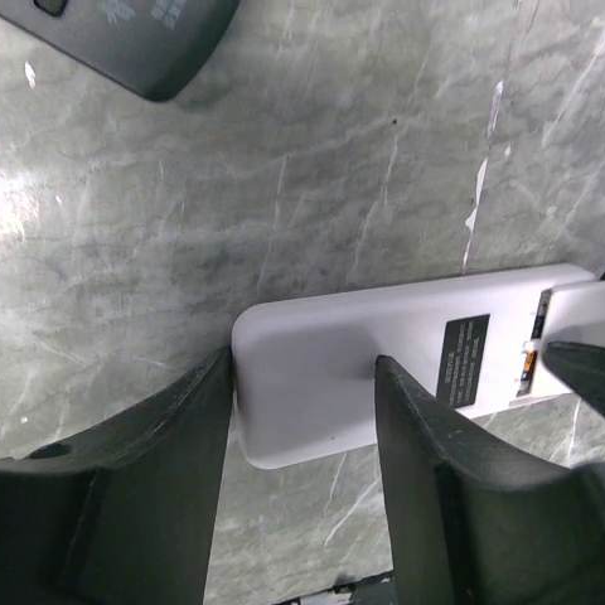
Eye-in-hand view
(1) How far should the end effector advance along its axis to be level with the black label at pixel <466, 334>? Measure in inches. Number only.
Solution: 0.6
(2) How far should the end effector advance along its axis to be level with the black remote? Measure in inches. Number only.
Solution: 0.5
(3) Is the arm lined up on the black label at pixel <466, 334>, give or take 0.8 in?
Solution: No
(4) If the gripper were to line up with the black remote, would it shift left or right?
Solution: left
